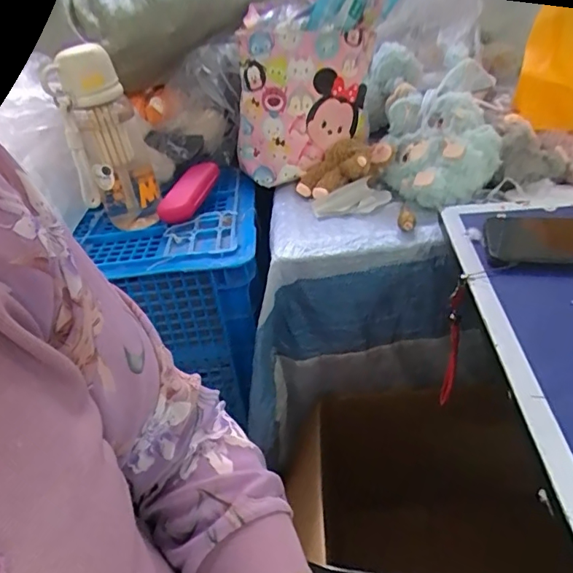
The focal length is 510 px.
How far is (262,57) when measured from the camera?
65.4 centimetres

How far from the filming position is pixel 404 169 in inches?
25.78

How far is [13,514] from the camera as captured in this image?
0.188m

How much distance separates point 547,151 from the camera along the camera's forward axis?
65.7 centimetres

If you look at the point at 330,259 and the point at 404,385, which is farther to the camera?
the point at 404,385

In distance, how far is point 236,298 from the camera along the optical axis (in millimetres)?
643

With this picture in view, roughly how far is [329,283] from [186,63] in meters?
0.403

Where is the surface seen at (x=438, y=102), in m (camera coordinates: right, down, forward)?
(0.207, -0.250, 0.695)

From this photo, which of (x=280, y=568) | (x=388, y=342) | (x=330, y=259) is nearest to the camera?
(x=280, y=568)

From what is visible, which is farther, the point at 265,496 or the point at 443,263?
the point at 443,263

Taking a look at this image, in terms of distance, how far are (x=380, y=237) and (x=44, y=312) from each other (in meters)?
0.441

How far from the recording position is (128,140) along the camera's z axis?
25.65 inches

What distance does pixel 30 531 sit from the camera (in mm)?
189

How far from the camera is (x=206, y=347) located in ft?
2.271

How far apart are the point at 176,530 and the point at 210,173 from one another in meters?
0.511

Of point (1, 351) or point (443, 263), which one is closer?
point (1, 351)

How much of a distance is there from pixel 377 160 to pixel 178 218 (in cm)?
27.5

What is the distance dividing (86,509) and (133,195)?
53.8 centimetres

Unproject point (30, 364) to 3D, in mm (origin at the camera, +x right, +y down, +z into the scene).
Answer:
(-112, 34, 223)

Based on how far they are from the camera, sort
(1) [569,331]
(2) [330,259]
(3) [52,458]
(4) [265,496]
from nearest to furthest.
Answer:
(3) [52,458]
(4) [265,496]
(1) [569,331]
(2) [330,259]

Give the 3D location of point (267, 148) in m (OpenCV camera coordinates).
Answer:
(-0.027, -0.191, 0.706)

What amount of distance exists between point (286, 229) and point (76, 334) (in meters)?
0.417

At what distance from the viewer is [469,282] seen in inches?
18.78
